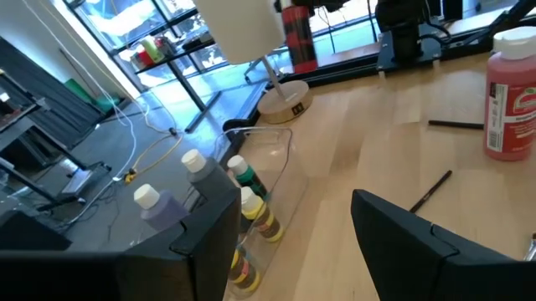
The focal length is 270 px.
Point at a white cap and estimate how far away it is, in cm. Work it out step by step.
Location: (514, 41)
Edge pixels: (514, 28), (514, 58)
Apparent size = 58 - 28 = 30 px
Physical size ≈ 3.1 cm
Depth = focal length * physical size / apparent size = 270 * 3.1 / 30 = 27.9 cm
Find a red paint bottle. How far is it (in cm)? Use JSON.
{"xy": [511, 87], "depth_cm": 28.7}
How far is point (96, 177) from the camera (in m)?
3.020
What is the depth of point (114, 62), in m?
4.282
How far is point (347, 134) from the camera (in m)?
0.527
